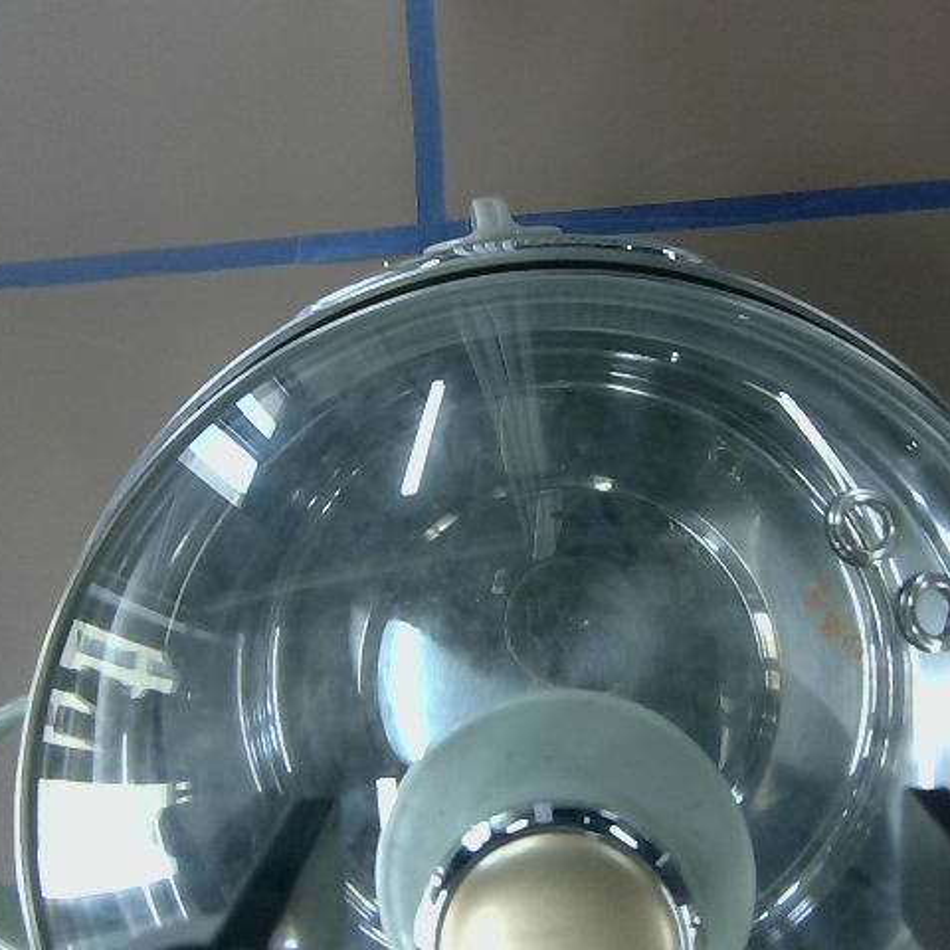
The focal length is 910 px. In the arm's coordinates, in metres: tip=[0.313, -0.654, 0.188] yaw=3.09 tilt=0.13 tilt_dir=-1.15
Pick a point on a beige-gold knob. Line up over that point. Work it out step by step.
Beige-gold knob: at (565, 889)
Spot straight below the gripper: (614, 812)
Gap right in the image ~ -0.008 m
Gap up in the image ~ -0.005 m
Image right, in the arm's axes = (cos(yaw), sin(yaw)) = (cos(3.09), sin(3.09)) = (-0.999, 0.052)
Image up, in the arm's axes = (-sin(yaw), cos(yaw)) = (-0.052, -0.999)
Move = gap right * image right + gap up * image up = -0.008 * (-0.999, 0.052) + (-0.005) * (-0.052, -0.999) = (0.008, 0.005) m
Goal = tip + move = (0.313, -0.654) + (0.008, 0.005) = (0.321, -0.649) m
Distance to move = sqrt(0.008**2 + 0.005**2) = 0.009 m
Already lined up (within 0.02 m)? 0.009 < 0.02, so yes
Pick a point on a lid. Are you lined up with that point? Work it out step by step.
Lid: at (392, 539)
Spot straight below the gripper: (614, 812)
Gap right in the image ~ -0.052 m
Gap up in the image ~ 0.045 m
Image right, in the arm's axes = (cos(yaw), sin(yaw)) = (cos(3.09), sin(3.09)) = (-0.999, 0.052)
Image up, in the arm's axes = (-sin(yaw), cos(yaw)) = (-0.052, -0.999)
Move = gap right * image right + gap up * image up = -0.052 * (-0.999, 0.052) + 0.045 * (-0.052, -0.999) = (0.050, -0.048) m
Goal = tip + move = (0.313, -0.654) + (0.050, -0.048) = (0.363, -0.702) m
Distance to move = sqrt(0.050**2 + (-0.048)**2) = 0.069 m
Lined up (within 0.02 m)? 0.069 >= 0.02, so no
